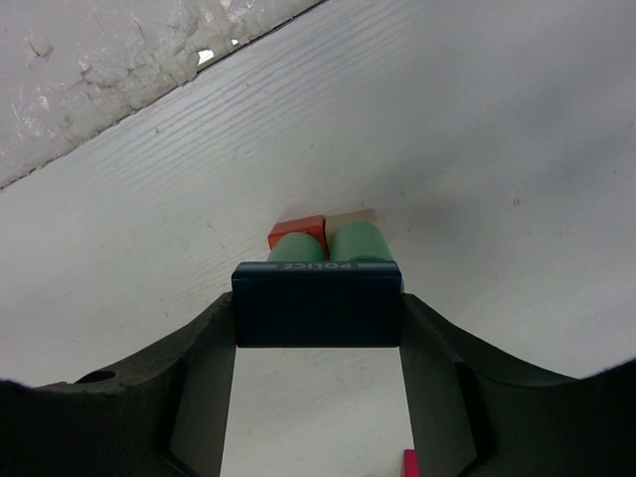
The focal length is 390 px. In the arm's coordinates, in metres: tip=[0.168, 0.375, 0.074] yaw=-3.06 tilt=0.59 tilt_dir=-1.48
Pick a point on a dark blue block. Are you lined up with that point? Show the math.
Dark blue block: pixel (303, 303)
Spot straight below the gripper: (322, 291)
Gap right in the image ≈ -0.007 m
Gap up in the image ≈ 0.002 m
Image right, in the arm's axes = (cos(yaw), sin(yaw)) = (cos(-3.06), sin(-3.06)) = (-0.997, -0.082)
Image up, in the arm's axes = (-sin(yaw), cos(yaw)) = (0.082, -0.997)
Move = gap right · image right + gap up · image up = -0.007 · (-0.997, -0.082) + 0.002 · (0.082, -0.997) = (0.007, -0.001) m
Goal = tip + move = (0.168, 0.375) + (0.007, -0.001) = (0.175, 0.374) m
Distance to move = √(0.007² + (-0.001)²) = 0.007 m
Lined up (within 0.02 m)? 0.007 < 0.02, so yes
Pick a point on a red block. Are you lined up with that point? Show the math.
Red block: pixel (312, 226)
Spot straight below the gripper: (322, 291)
Gap right in the image ≈ -0.007 m
Gap up in the image ≈ 0.010 m
Image right, in the arm's axes = (cos(yaw), sin(yaw)) = (cos(-3.06), sin(-3.06)) = (-0.997, -0.082)
Image up, in the arm's axes = (-sin(yaw), cos(yaw)) = (0.082, -0.997)
Move = gap right · image right + gap up · image up = -0.007 · (-0.997, -0.082) + 0.010 · (0.082, -0.997) = (0.008, -0.009) m
Goal = tip + move = (0.168, 0.375) + (0.008, -0.009) = (0.176, 0.366) m
Distance to move = √(0.008² + (-0.009)²) = 0.012 m
Lined up (within 0.02 m)? 0.012 < 0.02, so yes
